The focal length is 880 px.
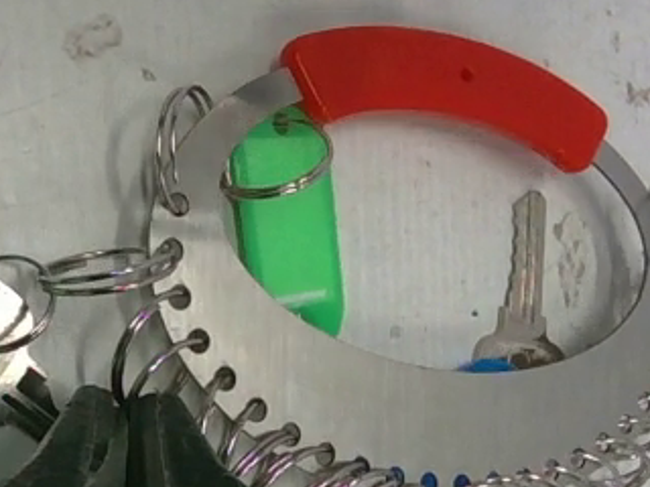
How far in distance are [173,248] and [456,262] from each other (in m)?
0.07

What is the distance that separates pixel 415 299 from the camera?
0.629 ft

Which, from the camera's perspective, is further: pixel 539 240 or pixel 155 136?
pixel 539 240

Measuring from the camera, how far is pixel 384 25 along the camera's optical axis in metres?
0.19

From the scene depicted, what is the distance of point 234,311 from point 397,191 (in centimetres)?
5.0

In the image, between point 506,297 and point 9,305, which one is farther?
point 506,297

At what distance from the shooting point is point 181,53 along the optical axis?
0.542ft

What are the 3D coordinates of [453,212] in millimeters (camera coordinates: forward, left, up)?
(200, -26, 6)

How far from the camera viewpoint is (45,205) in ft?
0.48

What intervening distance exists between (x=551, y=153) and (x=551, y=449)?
0.211ft

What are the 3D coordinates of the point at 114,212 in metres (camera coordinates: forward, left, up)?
(0.154, 0.037, 0.006)

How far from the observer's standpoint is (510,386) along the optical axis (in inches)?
7.68

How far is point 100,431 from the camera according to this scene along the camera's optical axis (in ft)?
0.38

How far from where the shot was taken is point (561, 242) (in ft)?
0.72

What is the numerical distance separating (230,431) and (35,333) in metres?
0.04

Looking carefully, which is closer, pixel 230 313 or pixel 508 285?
pixel 230 313

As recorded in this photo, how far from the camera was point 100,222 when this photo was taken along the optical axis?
0.500 ft

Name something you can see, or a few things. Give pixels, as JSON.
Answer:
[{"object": "keyring", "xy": [437, 86]}]
